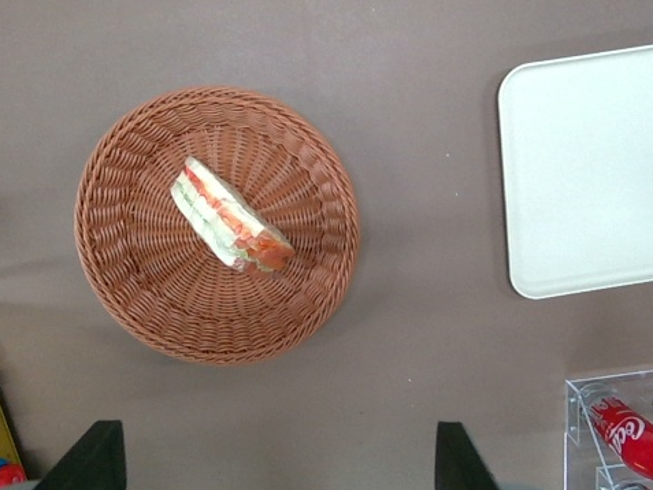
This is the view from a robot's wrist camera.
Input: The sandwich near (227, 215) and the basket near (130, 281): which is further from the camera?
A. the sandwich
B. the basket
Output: B
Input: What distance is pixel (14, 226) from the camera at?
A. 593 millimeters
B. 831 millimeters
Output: A
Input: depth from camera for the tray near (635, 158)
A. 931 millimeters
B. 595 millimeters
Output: B
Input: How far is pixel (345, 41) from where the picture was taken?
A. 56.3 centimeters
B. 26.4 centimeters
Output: A
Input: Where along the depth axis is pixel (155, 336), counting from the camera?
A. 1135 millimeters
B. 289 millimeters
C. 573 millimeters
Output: C
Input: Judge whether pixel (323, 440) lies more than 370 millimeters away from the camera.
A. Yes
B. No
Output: A
